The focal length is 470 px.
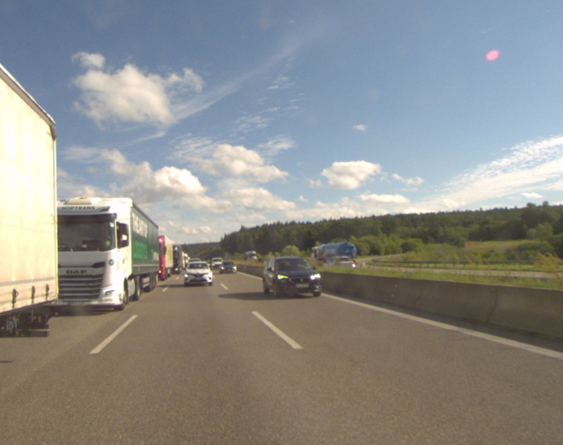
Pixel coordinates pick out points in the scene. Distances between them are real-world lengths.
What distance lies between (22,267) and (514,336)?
9330 mm

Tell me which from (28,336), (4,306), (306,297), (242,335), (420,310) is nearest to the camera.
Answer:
(4,306)

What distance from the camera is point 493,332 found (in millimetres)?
10836

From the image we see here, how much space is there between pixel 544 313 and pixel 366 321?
383 centimetres

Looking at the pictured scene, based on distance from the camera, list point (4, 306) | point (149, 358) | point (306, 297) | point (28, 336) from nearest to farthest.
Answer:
point (4, 306), point (28, 336), point (149, 358), point (306, 297)

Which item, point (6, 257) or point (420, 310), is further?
point (420, 310)

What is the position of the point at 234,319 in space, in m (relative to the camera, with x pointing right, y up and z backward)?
(-1.37, -2.71, -12.90)

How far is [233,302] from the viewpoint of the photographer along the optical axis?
17.9 m

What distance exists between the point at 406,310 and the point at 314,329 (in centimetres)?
505

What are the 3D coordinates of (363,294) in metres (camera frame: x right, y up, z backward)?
(3.00, -2.83, -19.03)

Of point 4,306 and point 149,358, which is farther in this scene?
point 149,358

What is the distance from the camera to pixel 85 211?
13.9 m

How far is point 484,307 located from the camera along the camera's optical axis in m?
11.7

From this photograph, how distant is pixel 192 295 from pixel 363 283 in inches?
310

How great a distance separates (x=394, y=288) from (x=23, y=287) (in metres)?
13.0

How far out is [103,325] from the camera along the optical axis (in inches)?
480

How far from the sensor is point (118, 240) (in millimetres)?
14981

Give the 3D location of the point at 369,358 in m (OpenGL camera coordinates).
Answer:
(1.37, -2.25, -8.02)

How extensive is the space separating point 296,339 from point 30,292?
218 inches

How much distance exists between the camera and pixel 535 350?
885 cm

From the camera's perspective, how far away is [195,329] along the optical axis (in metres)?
11.0

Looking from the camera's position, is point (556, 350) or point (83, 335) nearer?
point (556, 350)

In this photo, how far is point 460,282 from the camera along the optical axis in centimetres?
1496
